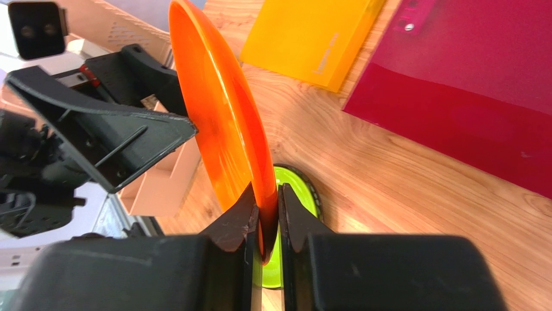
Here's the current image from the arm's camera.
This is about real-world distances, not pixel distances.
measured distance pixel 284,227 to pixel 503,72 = 28 cm
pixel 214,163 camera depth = 22 cm
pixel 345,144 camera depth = 34 cm
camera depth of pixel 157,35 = 64 cm
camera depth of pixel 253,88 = 47 cm
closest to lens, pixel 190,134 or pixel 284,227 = pixel 284,227
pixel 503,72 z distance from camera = 25 cm
